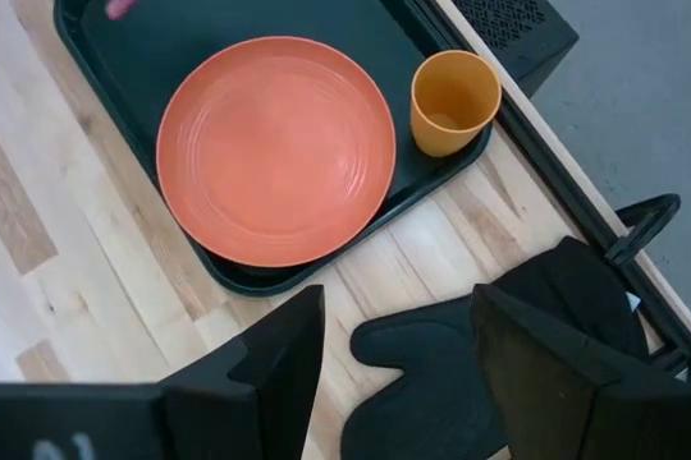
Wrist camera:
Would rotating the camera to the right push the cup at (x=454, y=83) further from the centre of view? no
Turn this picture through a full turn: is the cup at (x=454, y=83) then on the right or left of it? right
